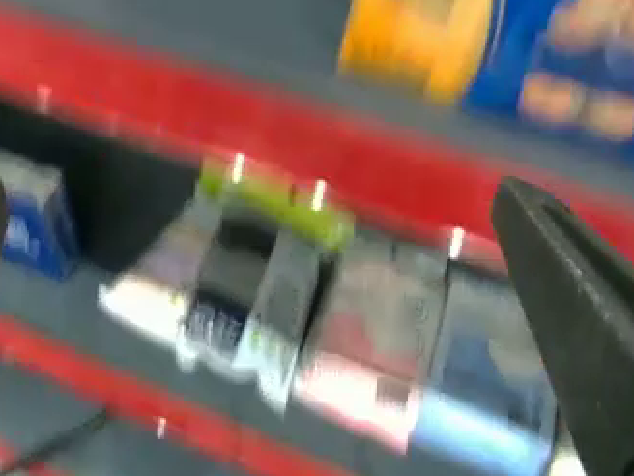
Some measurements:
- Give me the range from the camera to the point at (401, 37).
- 261 millimeters
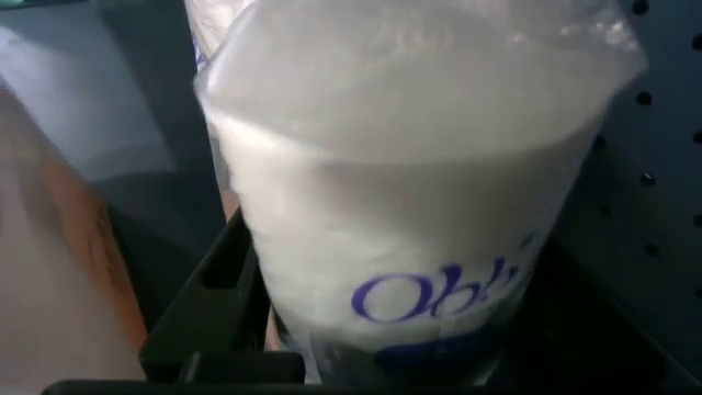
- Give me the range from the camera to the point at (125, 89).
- 267 millimeters
